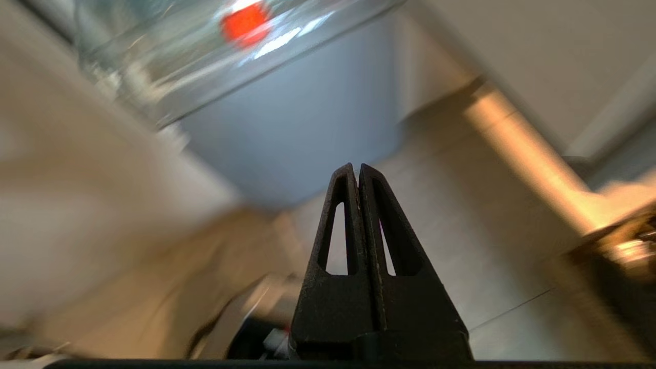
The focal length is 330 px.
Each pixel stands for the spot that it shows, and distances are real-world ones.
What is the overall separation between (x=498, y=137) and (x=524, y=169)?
15.8 cm

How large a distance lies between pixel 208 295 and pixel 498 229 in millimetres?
1078

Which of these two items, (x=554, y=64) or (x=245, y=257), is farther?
(x=245, y=257)

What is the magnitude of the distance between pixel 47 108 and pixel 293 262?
0.84m

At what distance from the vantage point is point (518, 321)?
1.00 meters

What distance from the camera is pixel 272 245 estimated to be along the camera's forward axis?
1.28 m

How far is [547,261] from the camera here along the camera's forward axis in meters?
1.05

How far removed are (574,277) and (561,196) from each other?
27.7 centimetres

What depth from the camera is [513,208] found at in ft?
3.78

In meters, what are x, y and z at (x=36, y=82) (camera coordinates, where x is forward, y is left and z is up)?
(0.610, 0.546, 0.193)

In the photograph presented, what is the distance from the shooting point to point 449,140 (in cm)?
131.9

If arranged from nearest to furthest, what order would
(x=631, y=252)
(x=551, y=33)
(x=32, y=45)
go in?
(x=551, y=33) → (x=32, y=45) → (x=631, y=252)

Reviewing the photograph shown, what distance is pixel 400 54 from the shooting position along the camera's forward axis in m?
0.87

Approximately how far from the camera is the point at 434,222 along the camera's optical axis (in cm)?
119.2

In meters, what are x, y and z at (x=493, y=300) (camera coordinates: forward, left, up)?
(1.043, -0.522, -0.365)

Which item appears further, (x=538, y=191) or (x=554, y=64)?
(x=538, y=191)

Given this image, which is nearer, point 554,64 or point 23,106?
point 554,64

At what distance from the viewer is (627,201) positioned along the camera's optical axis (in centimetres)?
107.9

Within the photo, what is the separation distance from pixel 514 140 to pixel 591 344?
708 millimetres

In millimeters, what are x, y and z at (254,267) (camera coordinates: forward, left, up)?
(1254, 285, -309)

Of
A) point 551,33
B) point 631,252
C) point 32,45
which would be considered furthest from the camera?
point 631,252

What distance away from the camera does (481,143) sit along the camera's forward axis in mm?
1281

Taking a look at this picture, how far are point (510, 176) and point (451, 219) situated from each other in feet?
0.90
